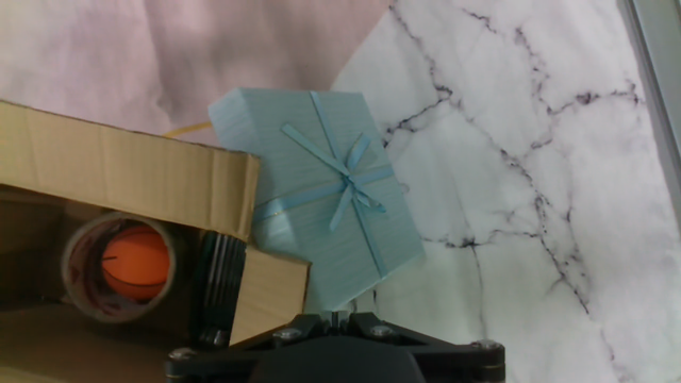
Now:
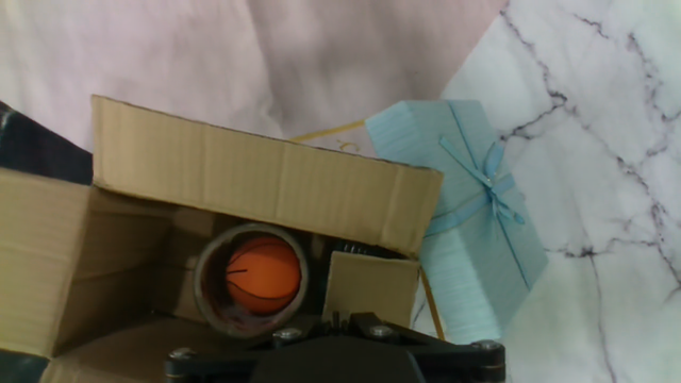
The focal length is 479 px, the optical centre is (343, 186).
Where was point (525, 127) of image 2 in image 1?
[409, 120]
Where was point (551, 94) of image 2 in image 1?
[437, 87]
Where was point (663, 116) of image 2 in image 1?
[548, 109]
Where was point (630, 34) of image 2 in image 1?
[518, 29]
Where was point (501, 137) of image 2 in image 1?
[388, 130]
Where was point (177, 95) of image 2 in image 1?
[72, 86]
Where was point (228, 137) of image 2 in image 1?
[50, 121]
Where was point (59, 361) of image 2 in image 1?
out of view
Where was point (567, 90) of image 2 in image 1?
[453, 84]
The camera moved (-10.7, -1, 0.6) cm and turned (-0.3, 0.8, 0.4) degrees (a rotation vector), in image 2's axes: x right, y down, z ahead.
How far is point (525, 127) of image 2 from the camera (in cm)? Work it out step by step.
Match in image 1: (409, 120)
Lens distortion: small
With the camera's turn undone = (409, 120) rotated by (0.3, -0.8, -0.4) degrees = (402, 117)
Disparity in x = 402 - 525 = -123 px
Pixels from centre = 402 - 343 = 59 px
Depth = (focal length × move right - pixels from centre × move ahead) / disparity = (479 × (-10.7) - 59 × 0.6) / (-123) = (-5125.3 - 35.4) / (-123) = -5160.7 / (-123) = 42.0 cm
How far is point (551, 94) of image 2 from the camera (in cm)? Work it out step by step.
Match in image 1: (437, 87)
Lens distortion: small
With the camera's turn undone = (437, 87) rotated by (0.3, -0.8, -0.4) degrees = (429, 84)
Disparity in x = 429 - 551 = -122 px
Pixels from centre = 429 - 343 = 86 px
Depth = (focal length × move right - pixels from centre × move ahead) / disparity = (479 × (-10.7) - 86 × 0.6) / (-122) = (-5125.3 - 51.6) / (-122) = -5176.9 / (-122) = 42.4 cm
